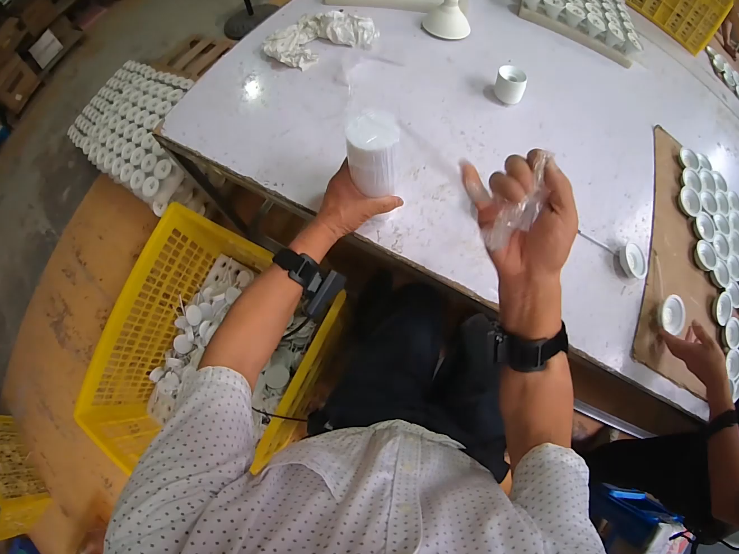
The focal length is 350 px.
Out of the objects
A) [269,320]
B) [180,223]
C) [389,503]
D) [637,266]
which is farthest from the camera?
[180,223]

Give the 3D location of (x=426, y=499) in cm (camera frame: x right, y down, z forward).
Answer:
(4.8, 19.0, 24.5)

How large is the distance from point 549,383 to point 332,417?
359mm

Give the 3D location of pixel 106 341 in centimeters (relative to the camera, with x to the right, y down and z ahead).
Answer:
(-75.9, 20.3, 77.1)

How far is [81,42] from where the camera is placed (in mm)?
1664

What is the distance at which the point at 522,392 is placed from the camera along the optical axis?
312 millimetres

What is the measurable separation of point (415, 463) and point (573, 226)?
27.1 cm

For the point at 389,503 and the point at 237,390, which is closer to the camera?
the point at 389,503

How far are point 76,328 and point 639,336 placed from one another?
1.907 meters

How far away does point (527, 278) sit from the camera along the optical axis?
27.4 cm

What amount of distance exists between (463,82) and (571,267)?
0.415m

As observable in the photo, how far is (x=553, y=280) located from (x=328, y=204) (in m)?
0.293

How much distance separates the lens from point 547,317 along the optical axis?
0.931 ft

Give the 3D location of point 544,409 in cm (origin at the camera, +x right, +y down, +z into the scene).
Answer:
(17.9, 13.9, 30.3)

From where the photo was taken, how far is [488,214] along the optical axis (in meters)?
0.284

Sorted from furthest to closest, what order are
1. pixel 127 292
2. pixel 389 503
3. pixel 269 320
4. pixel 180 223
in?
pixel 180 223, pixel 127 292, pixel 269 320, pixel 389 503

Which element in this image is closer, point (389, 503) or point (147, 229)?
point (389, 503)

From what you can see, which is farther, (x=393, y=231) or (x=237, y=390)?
(x=393, y=231)

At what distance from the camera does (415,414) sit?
1.675ft

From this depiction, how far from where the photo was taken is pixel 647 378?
445 mm

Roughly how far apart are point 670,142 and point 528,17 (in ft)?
1.677

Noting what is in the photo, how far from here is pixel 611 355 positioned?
464 millimetres

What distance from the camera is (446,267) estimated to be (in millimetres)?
501
